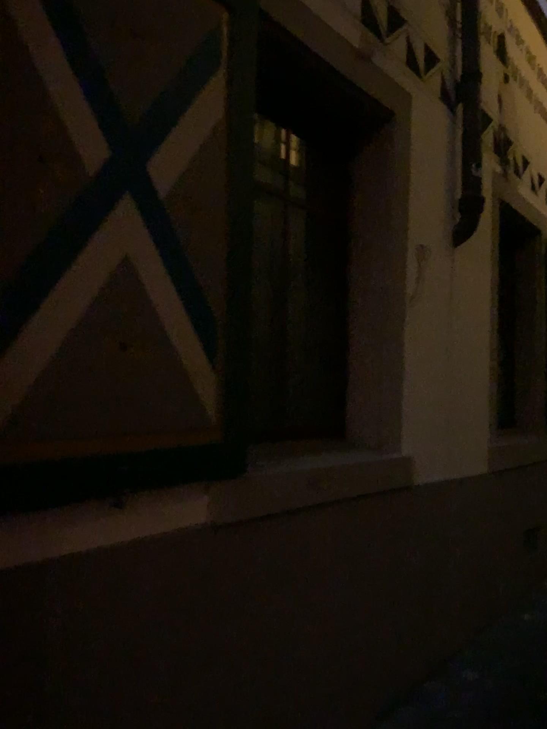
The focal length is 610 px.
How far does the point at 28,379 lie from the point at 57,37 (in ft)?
2.51

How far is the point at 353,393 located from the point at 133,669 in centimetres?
151

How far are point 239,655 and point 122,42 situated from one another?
68.1 inches

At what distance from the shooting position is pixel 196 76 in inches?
67.1

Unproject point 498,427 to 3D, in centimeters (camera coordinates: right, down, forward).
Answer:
(164, 51, 441)

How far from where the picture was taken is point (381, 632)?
2533 mm

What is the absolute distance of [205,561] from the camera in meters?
1.73

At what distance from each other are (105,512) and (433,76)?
2.68 meters

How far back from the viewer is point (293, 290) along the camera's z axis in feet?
8.41

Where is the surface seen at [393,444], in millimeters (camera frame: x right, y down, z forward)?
(535, 389, 2693)

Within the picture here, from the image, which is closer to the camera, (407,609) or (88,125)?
(88,125)

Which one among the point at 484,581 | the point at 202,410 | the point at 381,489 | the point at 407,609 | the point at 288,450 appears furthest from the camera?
the point at 484,581

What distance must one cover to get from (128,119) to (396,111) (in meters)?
1.62

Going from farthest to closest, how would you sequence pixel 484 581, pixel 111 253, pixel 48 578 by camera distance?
pixel 484 581 → pixel 111 253 → pixel 48 578

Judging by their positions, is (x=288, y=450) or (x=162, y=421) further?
(x=288, y=450)

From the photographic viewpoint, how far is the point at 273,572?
1.97m

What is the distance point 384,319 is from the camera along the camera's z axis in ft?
8.89

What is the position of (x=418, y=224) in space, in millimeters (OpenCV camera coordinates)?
(712, -640, 2955)

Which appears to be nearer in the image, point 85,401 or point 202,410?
point 85,401

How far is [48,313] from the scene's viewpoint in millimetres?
1333

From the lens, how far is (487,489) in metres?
3.56

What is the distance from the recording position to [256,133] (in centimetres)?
269

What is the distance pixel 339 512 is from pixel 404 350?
0.88 meters
